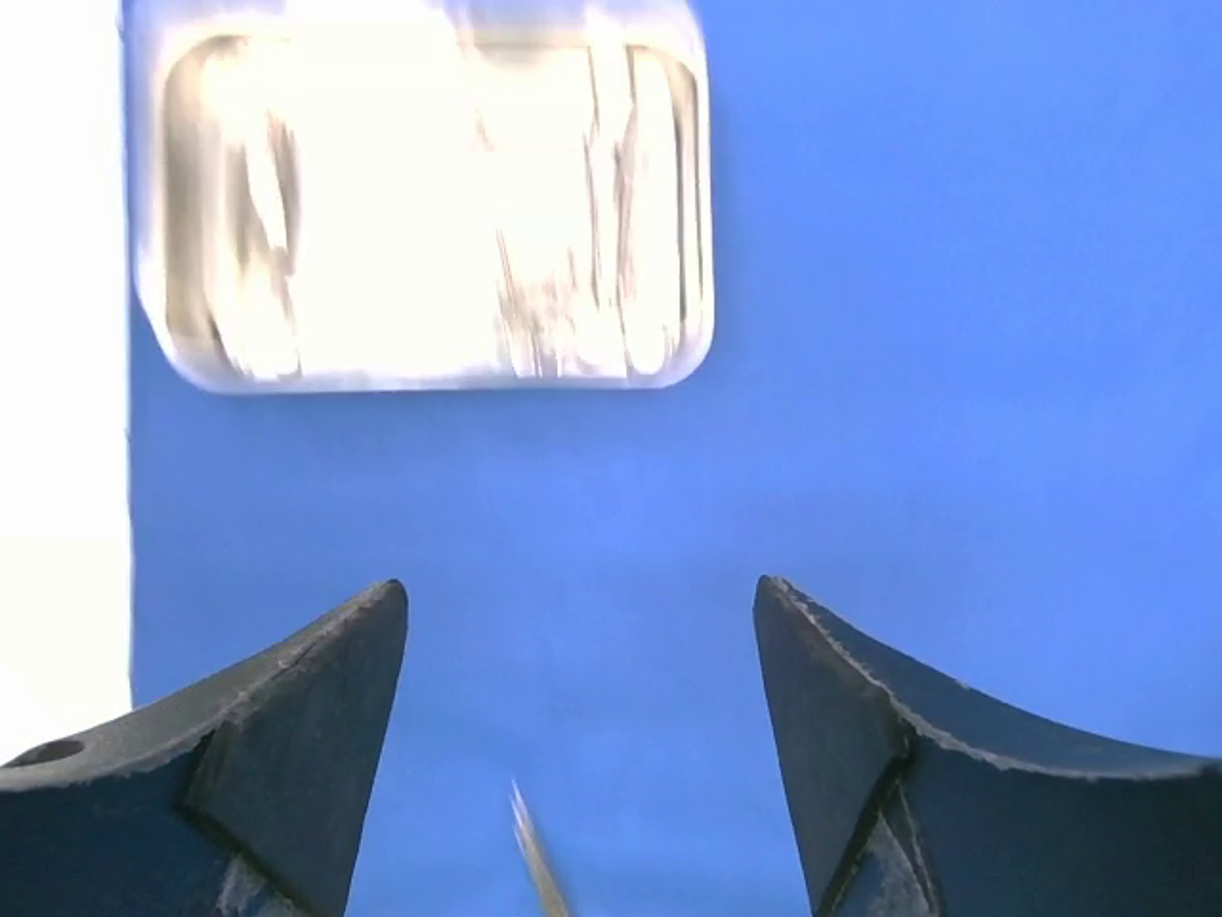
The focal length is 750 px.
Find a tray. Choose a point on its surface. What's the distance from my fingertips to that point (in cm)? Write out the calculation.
Where the fingertips would meet: pixel (582, 588), depth ≈ 14.8 cm
Tray: pixel (419, 213), depth ≈ 36.9 cm
Forward = object depth − fingertip depth = 36.9 − 14.8 = 22.1 cm
Right of the fingertips ≈ -9.4 cm
Down from the fingertips ≈ -15.0 cm
Total distance = √(forward² + right² + down²) = √(22.1² + (-9.4)² + (-15.0)²) = 28.3 cm
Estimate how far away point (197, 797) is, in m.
0.07
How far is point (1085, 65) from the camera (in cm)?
39.5
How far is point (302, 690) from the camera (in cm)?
9.7
